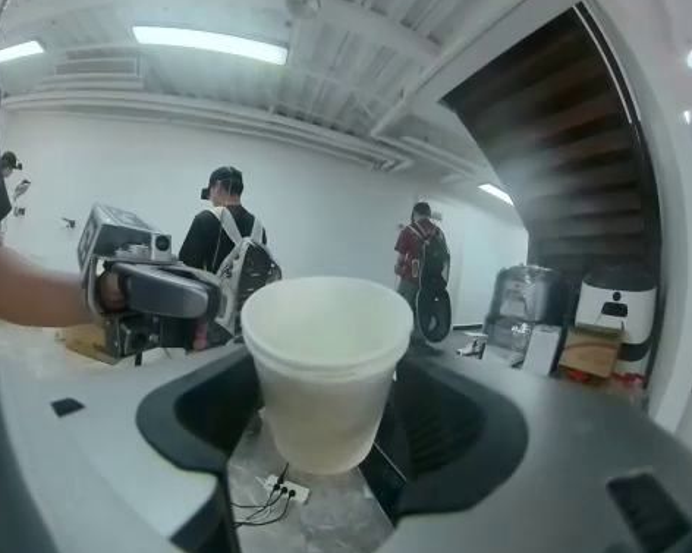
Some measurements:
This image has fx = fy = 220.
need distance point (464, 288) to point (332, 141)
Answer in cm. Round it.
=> 302 centimeters.
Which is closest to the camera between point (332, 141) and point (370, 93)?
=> Point (370, 93).
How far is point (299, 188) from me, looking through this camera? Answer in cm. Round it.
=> 248 centimeters.
